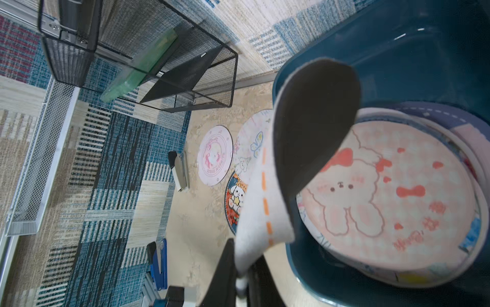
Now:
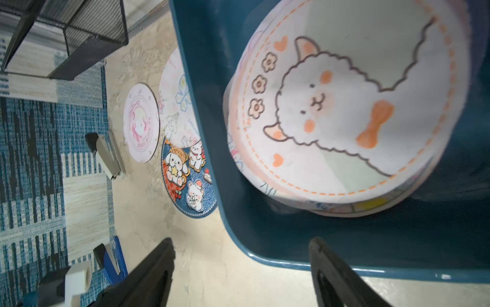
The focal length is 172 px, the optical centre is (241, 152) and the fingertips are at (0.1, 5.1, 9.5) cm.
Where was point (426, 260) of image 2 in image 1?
out of view
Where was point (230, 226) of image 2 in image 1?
[293, 262]
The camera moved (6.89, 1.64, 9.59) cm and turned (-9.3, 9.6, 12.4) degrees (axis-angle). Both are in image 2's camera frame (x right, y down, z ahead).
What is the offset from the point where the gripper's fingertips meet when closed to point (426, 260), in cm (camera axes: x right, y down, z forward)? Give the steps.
Match in image 1: out of view, so can't triangulate
Depth by eye ≈ 10.5 cm
Right of the camera ≈ 11.3 cm
Down from the camera ≈ 6.1 cm
Offset = (right, down, depth) - fingertips = (11.3, 6.1, 10.5) - (0.1, 5.1, 9.5) = (11.2, 1.0, 1.0) cm
If I closed now, would that point be between the fingertips? no
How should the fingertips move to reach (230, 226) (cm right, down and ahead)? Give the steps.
Match in image 1: (293, 262)
Lens distortion: small
Corrected for the turn = (293, 262) rotated by (9.3, -9.6, -12.4) degrees = (277, 214)
Disparity in x = 277 - 230 = 47 px
Pixels from centre = 277 - 241 = 36 px
Depth = (focal length * move right - pixels from centre * move ahead) / disparity = (172 * 6.89 - 36 * 9.59) / 47 = (1185.08 - 345.24) / 47 = 839.84 / 47 = 17.9 cm
Right of the camera ≈ -1.2 cm
Down from the camera ≈ 7.2 cm
Offset = (right, down, depth) - fingertips = (-1.2, 7.2, 17.9) - (0.1, 5.1, 9.5) = (-1.3, 2.1, 8.4) cm
If I closed now, would that point be between the fingertips? no
